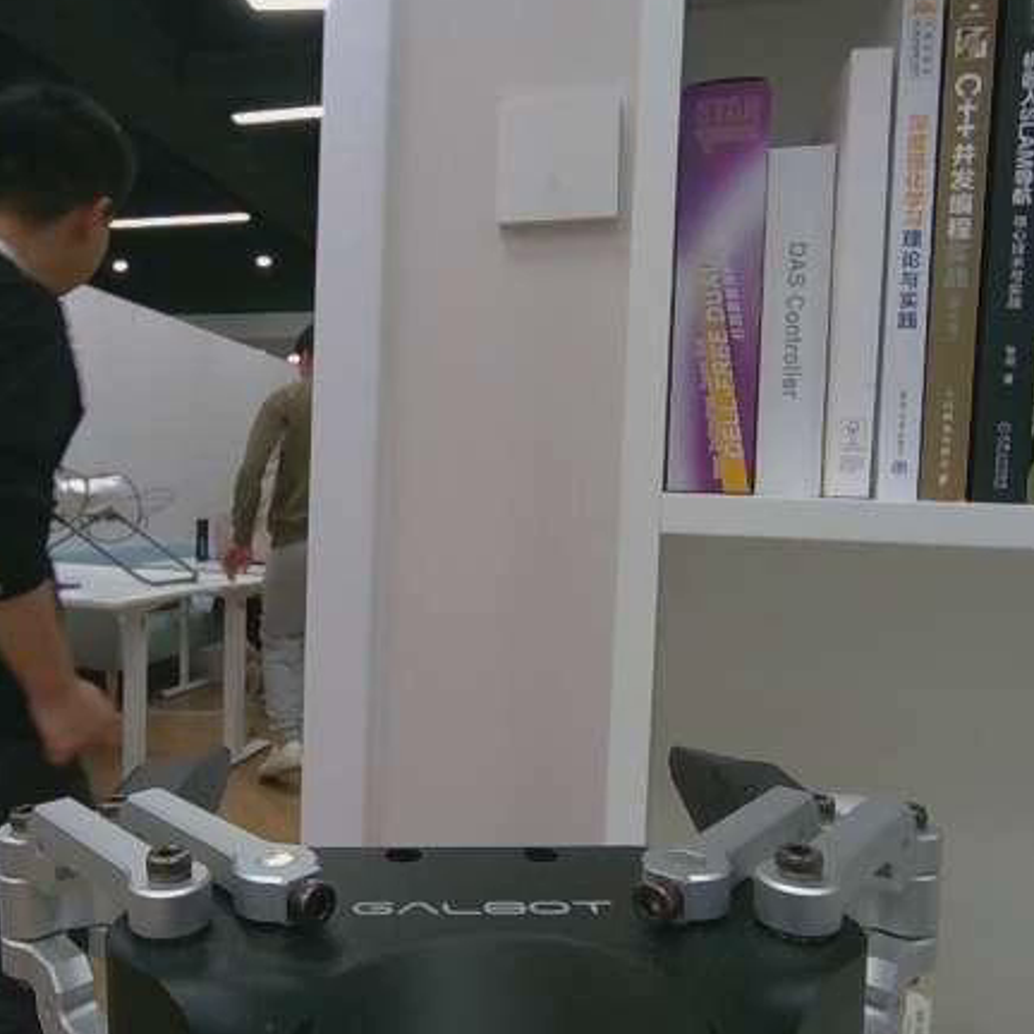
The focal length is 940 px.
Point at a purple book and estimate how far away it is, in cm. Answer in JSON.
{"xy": [721, 286], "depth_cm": 46.5}
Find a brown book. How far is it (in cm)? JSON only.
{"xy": [951, 228], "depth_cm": 42.9}
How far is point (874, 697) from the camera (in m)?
0.615
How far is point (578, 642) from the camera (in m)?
0.679
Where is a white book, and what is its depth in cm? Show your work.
Location: (798, 319)
Endpoints: (763, 320), (828, 323)
Size in the image = √((828 − 763)² + (323 − 320)²) = 65 px
True size ≈ 3.0 cm
Distance = focal length × true size ÷ size in the image = 940 × 3.0 ÷ 65 = 43.4 cm
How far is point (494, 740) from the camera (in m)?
0.701
